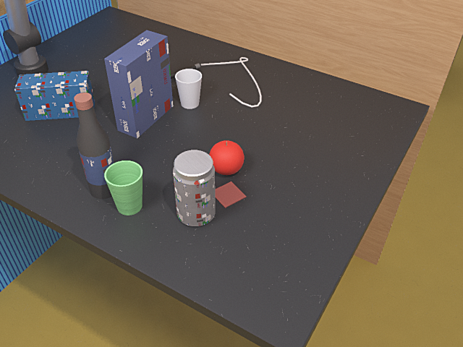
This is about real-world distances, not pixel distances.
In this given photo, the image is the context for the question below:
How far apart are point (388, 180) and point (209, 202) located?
409 mm

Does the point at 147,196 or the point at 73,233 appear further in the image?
the point at 147,196

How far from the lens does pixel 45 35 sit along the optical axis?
1468 mm

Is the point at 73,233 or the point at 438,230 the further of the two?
the point at 438,230

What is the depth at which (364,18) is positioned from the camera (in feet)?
4.181

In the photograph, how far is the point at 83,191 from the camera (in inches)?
39.76

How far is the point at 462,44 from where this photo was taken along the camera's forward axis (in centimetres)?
306.4

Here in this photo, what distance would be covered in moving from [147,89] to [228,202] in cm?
33.2

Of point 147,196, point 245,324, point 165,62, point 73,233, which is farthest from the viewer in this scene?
point 165,62

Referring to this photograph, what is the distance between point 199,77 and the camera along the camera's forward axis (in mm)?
1206

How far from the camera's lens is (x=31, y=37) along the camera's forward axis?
1258mm

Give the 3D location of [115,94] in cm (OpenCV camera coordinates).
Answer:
(-25.9, -17.7, 107.9)

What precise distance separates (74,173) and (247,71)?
1.878 ft

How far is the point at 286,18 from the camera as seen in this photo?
1.396m

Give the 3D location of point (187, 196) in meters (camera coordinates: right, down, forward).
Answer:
(-0.080, 0.043, 0.884)

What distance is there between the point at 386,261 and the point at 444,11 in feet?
3.240

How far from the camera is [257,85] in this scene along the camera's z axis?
1.302 meters

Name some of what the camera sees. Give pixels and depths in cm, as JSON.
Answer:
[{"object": "tile", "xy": [228, 194], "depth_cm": 100.7}, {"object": "jar", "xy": [194, 187], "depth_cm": 86.5}]
